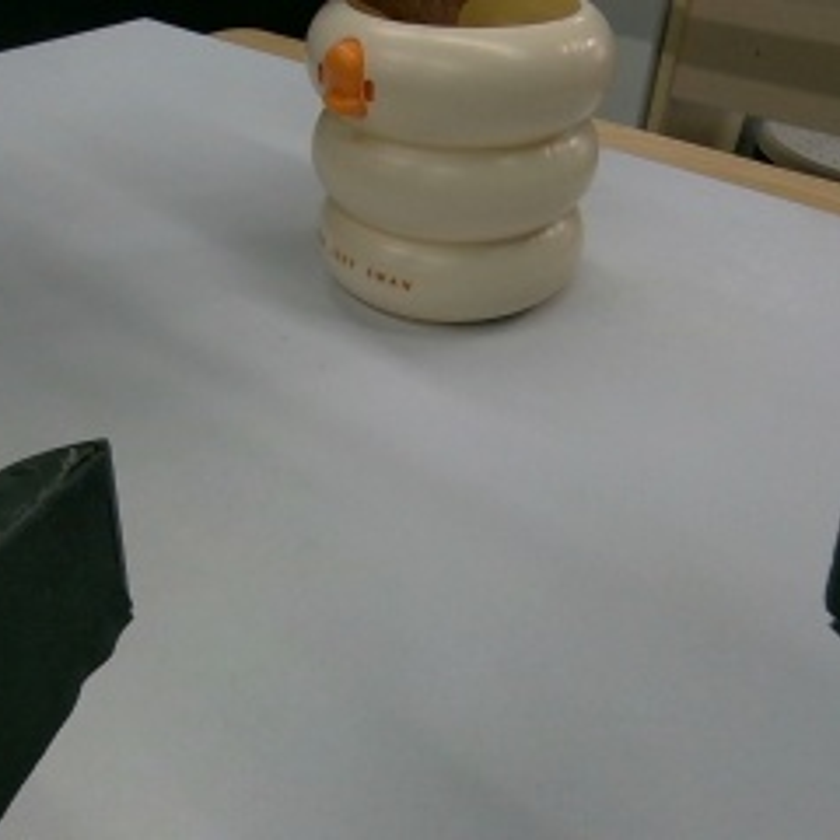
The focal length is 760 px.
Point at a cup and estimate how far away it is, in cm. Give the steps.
Pixel: (463, 159)
Endpoints: (313, 161), (596, 161)
Size in pixels = 596 - 313 = 283 px
Physical size ≈ 9.7 cm
Depth = focal length × physical size / size in pixels = 760 × 9.7 / 283 = 26.0 cm
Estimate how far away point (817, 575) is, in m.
0.198
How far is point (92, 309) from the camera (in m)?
0.285
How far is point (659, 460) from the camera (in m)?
0.230
